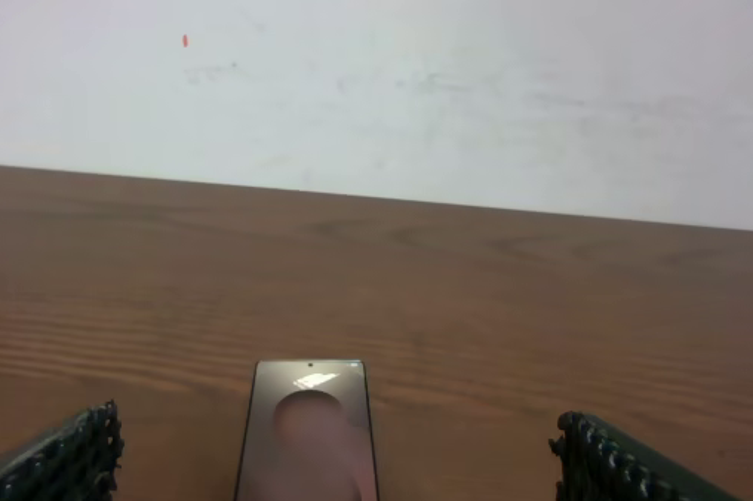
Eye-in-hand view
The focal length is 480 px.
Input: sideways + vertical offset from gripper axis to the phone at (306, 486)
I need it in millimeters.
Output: It's 24 millimeters left and 152 millimeters down in the gripper's frame.
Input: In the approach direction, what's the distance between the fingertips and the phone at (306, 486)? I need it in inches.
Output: Looks like 4.4 inches.
